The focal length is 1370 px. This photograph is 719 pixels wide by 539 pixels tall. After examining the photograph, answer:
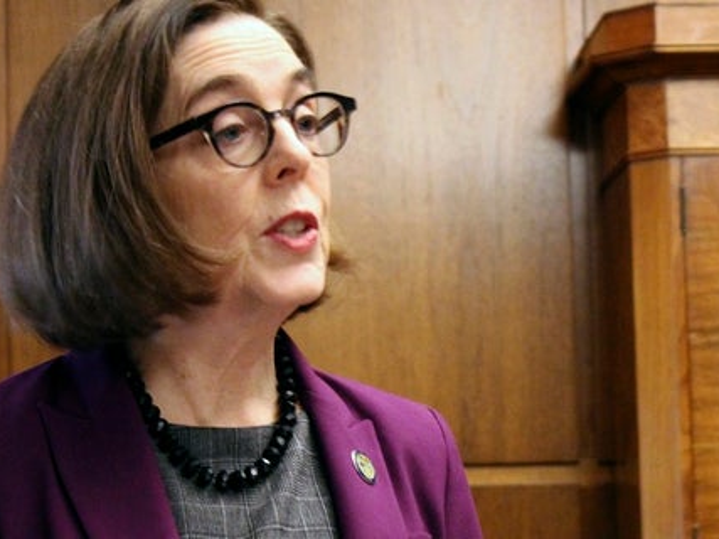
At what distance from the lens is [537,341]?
3205 mm

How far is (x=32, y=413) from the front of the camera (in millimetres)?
1429

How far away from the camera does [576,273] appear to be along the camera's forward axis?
10.5ft

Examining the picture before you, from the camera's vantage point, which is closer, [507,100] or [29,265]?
[29,265]

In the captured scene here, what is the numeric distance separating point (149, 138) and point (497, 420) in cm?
186

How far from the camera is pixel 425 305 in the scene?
10.5 feet

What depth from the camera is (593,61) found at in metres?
2.87

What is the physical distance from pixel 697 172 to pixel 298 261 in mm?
1507

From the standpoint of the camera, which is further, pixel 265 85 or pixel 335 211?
pixel 335 211

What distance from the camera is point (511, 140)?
322 cm

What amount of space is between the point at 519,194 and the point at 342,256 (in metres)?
1.51

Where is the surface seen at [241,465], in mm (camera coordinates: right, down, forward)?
(-130, 216, 1508)

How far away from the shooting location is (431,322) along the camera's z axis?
319 centimetres

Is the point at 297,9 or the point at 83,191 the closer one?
the point at 83,191

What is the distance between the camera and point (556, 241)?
3222mm

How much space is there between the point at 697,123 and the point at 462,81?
25.2 inches

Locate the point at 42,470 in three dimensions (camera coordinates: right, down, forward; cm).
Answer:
(-32, 20, 138)

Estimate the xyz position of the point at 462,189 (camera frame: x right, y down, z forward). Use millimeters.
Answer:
(241, -188, 3223)

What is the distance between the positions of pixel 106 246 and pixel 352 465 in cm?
38

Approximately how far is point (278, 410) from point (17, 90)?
183 centimetres

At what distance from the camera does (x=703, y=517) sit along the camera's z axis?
2.70 m
